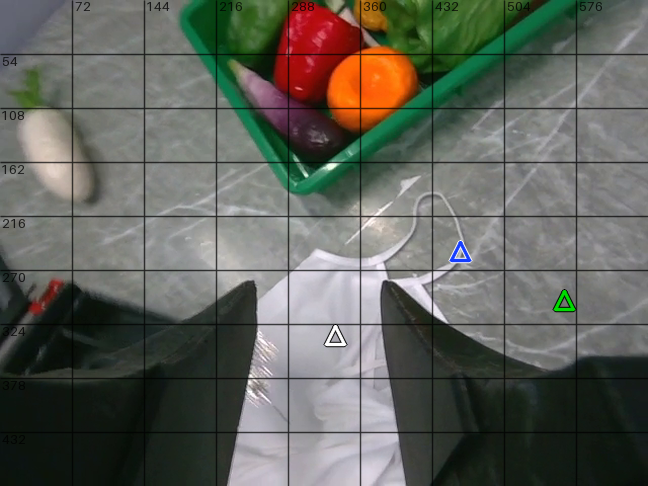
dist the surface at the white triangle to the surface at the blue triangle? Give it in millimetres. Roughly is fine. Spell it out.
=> One hundred forty-two millimetres.
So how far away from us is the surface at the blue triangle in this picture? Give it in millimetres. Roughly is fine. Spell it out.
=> Three hundred seventy-one millimetres.
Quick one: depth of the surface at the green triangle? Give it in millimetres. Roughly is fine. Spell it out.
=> Three hundred fifty millimetres.
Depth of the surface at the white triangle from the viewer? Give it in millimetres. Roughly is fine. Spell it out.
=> Three hundred eighty-three millimetres.
